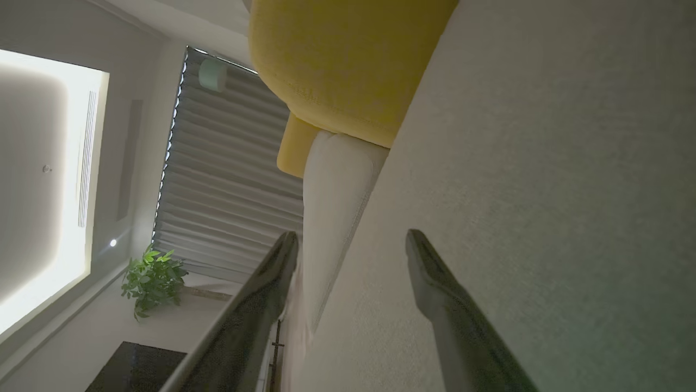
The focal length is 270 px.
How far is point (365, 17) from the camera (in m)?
0.462
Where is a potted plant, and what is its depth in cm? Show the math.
Position in the image: (155, 273)
Endpoints: (127, 296), (182, 264)
Span in the image = √((182 − 127)² + (296 − 264)²) = 64 px
True span ≈ 78.4 cm
Distance from the camera = focal length × true span ÷ span in the image = 270 × 78.4 ÷ 64 = 330.8 cm
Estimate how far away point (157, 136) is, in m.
3.456
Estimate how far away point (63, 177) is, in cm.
242.8
